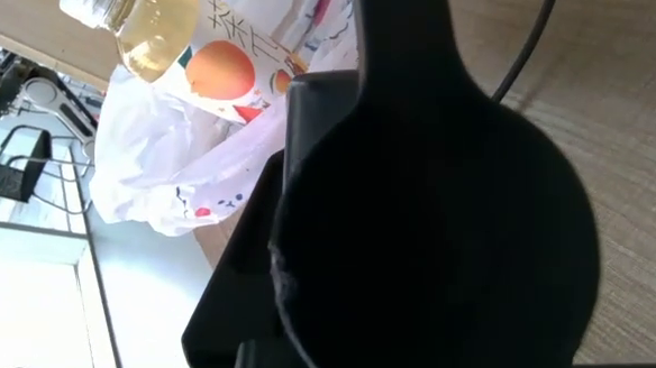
The distance from the camera to the bottle at pixel 152,25 is 20.4 centimetres.
The depth of the bag at pixel 173,172 is 28.5 centimetres.
The real-world distance between the point at 244,62 and the point at 272,94 is approximately 3.0 centimetres.
Between the point at 610,153 and the point at 155,310, the one lying at greater depth is the point at 155,310.
The range offset of the point at 49,8 beyond the point at 628,247 is 38.9 centimetres.
Looking at the point at 564,33 and the point at 272,94, the camera sits closer to the point at 564,33.
Looking through the camera, the point at 244,62 is about 23.6 centimetres away.
